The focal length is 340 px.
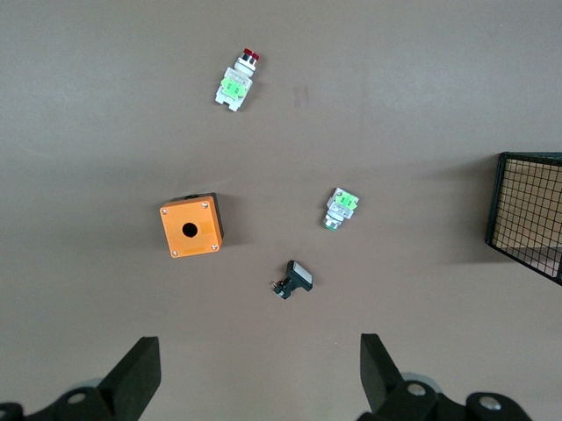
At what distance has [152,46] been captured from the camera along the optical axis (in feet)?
1.568

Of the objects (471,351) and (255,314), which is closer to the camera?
(255,314)

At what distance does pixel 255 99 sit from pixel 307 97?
7.9 cm

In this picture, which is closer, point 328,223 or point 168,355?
point 328,223

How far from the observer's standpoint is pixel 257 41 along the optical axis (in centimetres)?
48.3

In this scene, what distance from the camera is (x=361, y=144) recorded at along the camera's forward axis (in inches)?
20.84

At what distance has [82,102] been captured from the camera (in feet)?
1.619

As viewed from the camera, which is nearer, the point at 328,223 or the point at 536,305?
the point at 328,223

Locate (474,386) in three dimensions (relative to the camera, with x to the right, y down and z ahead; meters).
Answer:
(0.377, 0.340, 0.666)

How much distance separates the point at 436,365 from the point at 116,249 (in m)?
0.621

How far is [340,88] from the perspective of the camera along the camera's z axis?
506mm

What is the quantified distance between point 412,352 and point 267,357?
273 mm

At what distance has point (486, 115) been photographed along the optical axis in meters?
0.527

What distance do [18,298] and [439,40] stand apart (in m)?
0.790

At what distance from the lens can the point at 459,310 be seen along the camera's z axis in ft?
2.024

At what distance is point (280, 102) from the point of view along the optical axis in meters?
0.507

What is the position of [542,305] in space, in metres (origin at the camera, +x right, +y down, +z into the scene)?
(0.477, 0.169, 0.623)
